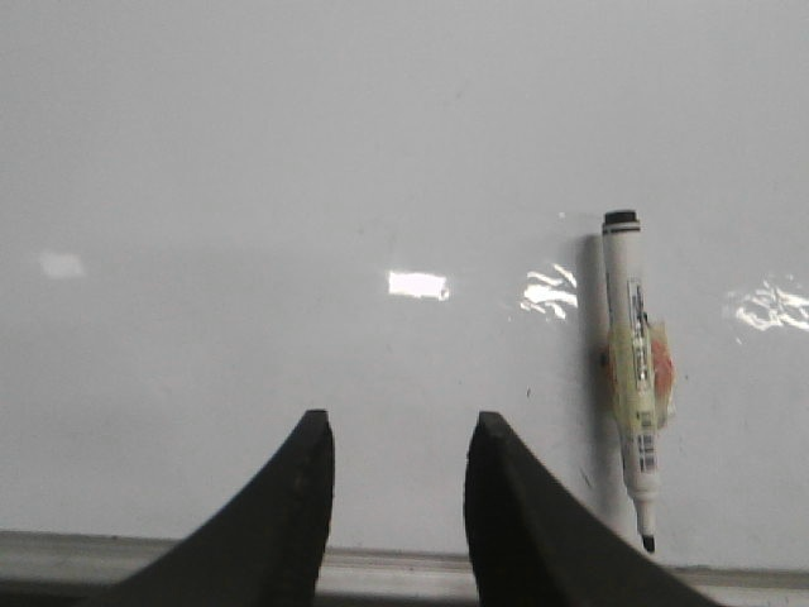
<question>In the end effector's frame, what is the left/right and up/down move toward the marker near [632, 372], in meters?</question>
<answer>right by 0.094 / down by 0.053</answer>
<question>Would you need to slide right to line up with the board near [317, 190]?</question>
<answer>no</answer>
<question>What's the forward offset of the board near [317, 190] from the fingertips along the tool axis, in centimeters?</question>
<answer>16.7</answer>
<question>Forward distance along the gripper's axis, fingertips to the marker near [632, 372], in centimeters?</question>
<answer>12.6</answer>
